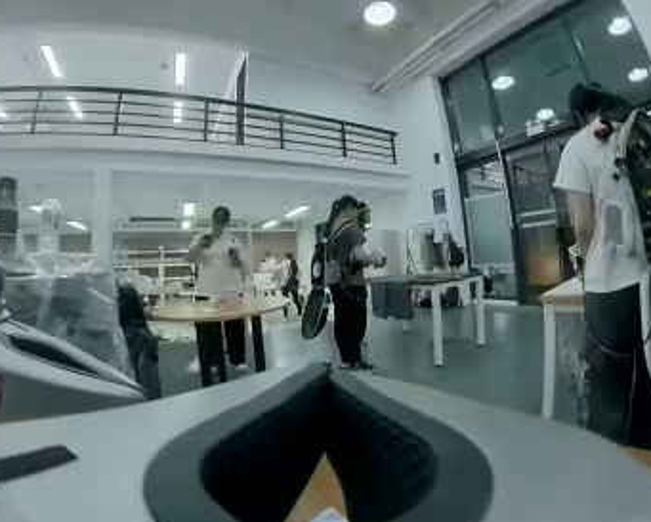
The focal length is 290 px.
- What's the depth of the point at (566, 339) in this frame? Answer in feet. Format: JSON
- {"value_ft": 4.1}
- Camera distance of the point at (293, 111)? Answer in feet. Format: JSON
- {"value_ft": 14.4}
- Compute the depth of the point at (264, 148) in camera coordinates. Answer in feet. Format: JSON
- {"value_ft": 13.0}
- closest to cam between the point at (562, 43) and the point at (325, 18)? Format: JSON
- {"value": "point at (562, 43)"}
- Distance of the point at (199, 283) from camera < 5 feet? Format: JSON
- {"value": false}
